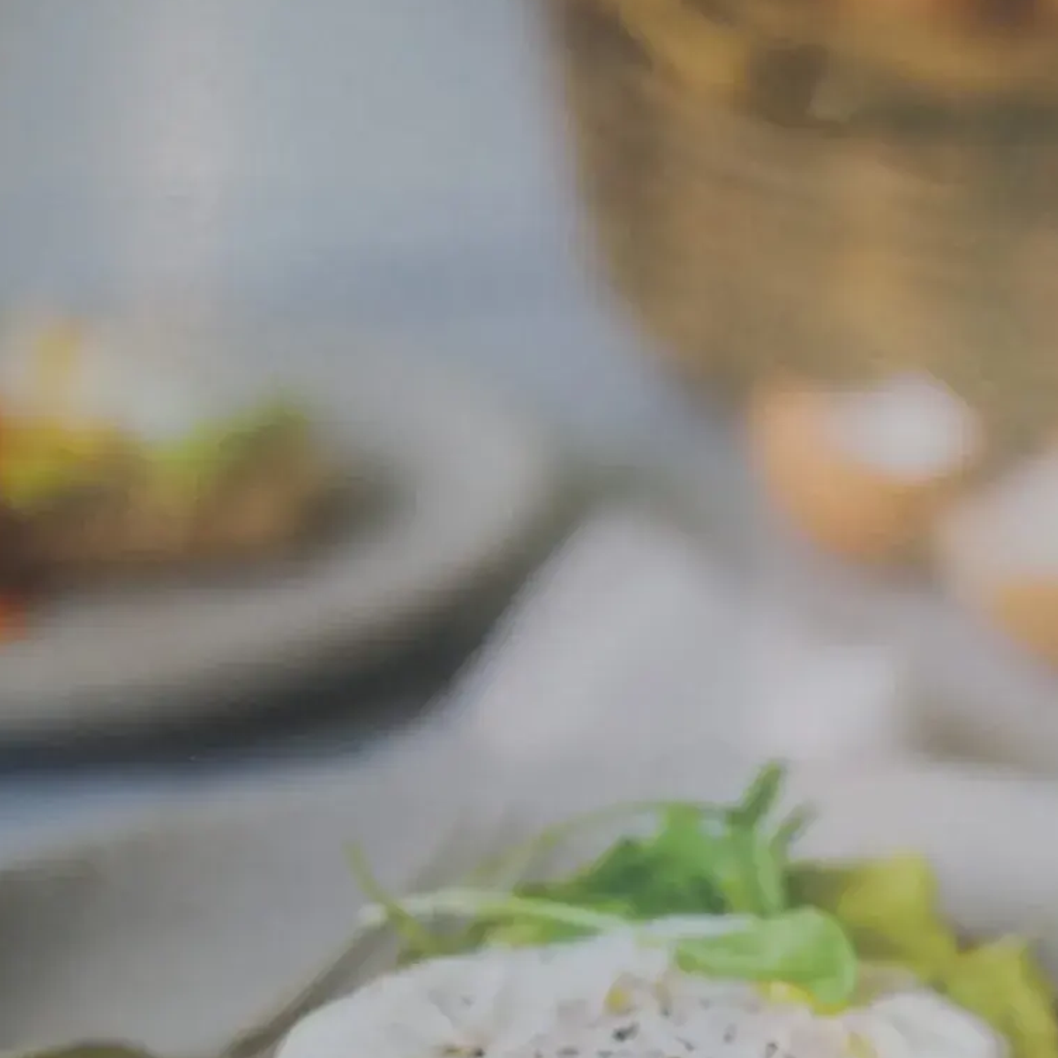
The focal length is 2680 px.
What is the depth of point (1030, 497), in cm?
33.0
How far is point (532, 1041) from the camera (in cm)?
30.8
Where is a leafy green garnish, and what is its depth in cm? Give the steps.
Position in the image: (657, 891)
Opposite edges: (370, 899), (827, 913)
Apparent size = √((827 − 370)² + (913 − 899)²) = 457 px
Actual size ≈ 5.5 cm
Distance = focal length × actual size / apparent size = 2680 × 5.5 / 457 = 32.3 cm
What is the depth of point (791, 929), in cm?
31.8
